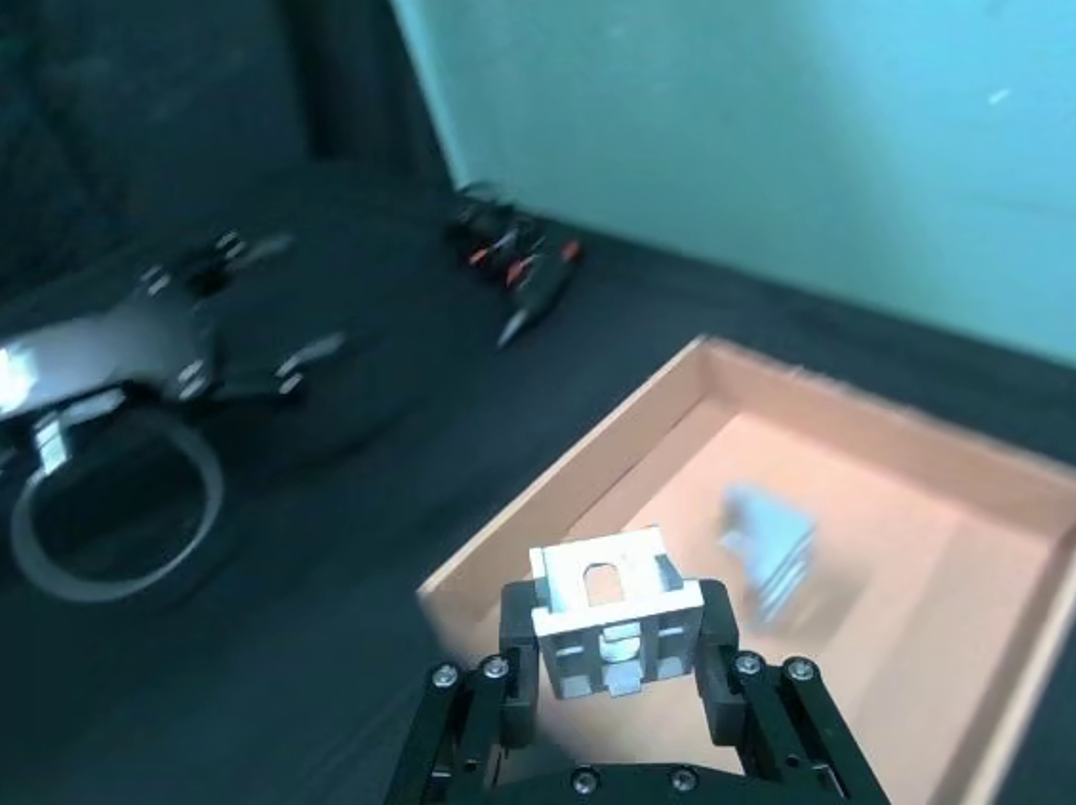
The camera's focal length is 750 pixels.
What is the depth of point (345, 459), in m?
0.43
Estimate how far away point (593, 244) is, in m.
0.58
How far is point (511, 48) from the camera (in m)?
0.95
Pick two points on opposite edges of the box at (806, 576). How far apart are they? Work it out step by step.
Actual size ~ 20.5 cm
Opposite edges: (536, 480), (1052, 664)
Size in pixels = sqrt((1052 - 536)**2 + (664 - 480)**2) = 548 px
